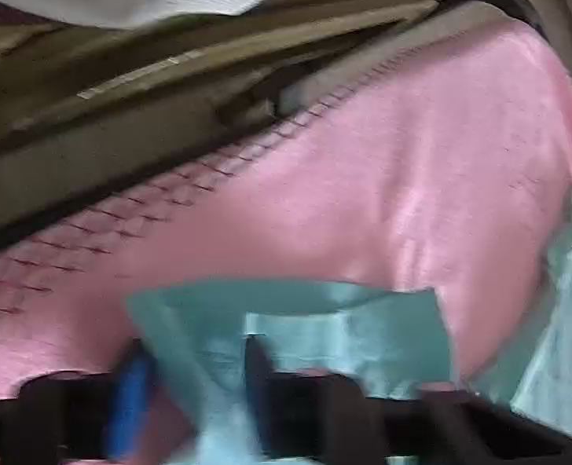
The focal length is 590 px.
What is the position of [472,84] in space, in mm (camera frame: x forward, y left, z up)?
(356, -121, 92)

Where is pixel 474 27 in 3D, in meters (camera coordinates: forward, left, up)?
(0.402, -0.142, 0.147)

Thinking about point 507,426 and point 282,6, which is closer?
point 507,426

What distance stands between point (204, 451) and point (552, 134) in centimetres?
39.1

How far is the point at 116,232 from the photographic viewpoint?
0.569 ft

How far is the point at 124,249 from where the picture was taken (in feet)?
0.568

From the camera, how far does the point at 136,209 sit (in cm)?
18.1

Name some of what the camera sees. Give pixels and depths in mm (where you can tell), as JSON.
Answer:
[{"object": "teal shirt", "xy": [275, 334]}, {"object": "pink blanket", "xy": [393, 192], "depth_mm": 272}]

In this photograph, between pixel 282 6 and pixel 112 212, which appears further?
pixel 282 6

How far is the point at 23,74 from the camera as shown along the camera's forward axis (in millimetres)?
158

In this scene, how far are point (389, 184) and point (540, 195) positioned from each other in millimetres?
186

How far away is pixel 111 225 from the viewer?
0.173 m

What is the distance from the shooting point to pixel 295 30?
8.63 inches

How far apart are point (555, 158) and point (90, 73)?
0.386 metres

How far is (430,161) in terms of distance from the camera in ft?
0.989

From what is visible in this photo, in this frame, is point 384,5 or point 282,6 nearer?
point 282,6

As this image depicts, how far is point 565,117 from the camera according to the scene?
460 millimetres

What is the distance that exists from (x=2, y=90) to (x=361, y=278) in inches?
6.20
